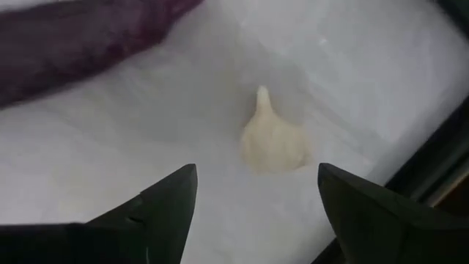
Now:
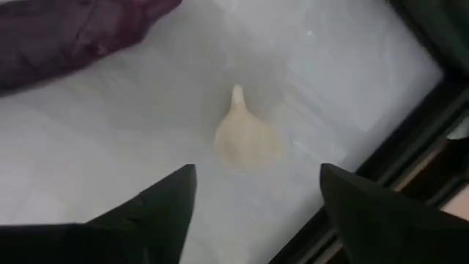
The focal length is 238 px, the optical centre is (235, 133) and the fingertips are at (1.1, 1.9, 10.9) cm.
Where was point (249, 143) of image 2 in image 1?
[275, 149]
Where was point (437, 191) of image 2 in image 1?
out of view
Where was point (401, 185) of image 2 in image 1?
[437, 201]
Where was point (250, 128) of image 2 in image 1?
[277, 131]
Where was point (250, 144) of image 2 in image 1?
[276, 150]
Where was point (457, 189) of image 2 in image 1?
out of view
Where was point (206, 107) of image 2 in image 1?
[230, 111]
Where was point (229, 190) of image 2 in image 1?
[254, 197]
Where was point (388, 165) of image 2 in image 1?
[422, 178]
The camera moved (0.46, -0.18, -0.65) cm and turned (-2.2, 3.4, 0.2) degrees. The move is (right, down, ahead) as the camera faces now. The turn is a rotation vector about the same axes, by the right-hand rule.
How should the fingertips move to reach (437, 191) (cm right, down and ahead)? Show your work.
In image 1: out of view, so can't triangulate
Depth by eye ≈ 17.7 cm
Right of the camera ≈ 15.3 cm
Down from the camera ≈ 4.4 cm
Offset = (right, down, depth) - fingertips = (15.3, 4.4, 17.7) - (1.1, 1.9, 10.9) = (14.2, 2.5, 6.8) cm
Between the fingers? no
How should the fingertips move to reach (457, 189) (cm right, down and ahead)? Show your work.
In image 1: out of view, so can't triangulate
Depth by eye ≈ 17.7 cm
Right of the camera ≈ 16.8 cm
Down from the camera ≈ 4.2 cm
Offset = (right, down, depth) - fingertips = (16.8, 4.2, 17.7) - (1.1, 1.9, 10.9) = (15.7, 2.3, 6.8) cm
Between the fingers? no
